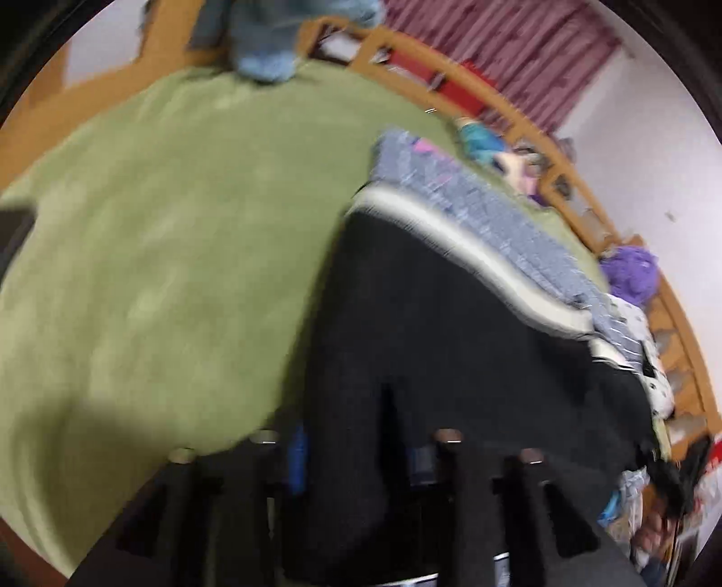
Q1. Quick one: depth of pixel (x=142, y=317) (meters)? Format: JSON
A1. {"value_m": 0.098}

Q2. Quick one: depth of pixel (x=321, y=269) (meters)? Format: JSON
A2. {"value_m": 0.170}

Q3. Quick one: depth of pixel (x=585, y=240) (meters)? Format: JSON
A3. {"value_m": 1.122}

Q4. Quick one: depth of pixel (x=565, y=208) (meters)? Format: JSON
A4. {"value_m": 1.024}

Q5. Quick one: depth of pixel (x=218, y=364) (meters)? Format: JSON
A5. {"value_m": 0.108}

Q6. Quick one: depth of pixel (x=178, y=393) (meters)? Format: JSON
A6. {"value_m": 0.092}

